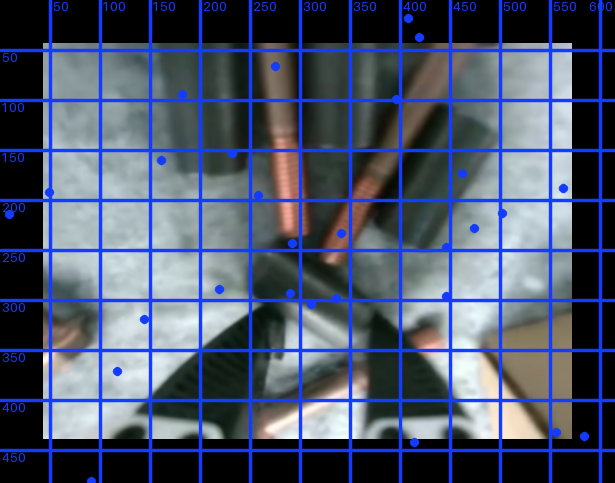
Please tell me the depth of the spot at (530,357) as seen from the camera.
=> 12.9 cm.
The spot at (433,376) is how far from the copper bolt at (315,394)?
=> 5.7 cm.
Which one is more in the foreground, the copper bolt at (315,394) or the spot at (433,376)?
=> The spot at (433,376).
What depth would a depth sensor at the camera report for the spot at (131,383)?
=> 13.7 cm.
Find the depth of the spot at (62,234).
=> 11.3 cm.
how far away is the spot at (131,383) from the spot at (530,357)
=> 14.2 cm.
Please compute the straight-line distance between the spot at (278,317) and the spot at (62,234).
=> 7.0 cm.
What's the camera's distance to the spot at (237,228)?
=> 11.4 cm.
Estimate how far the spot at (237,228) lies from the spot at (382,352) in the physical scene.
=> 5.7 cm.
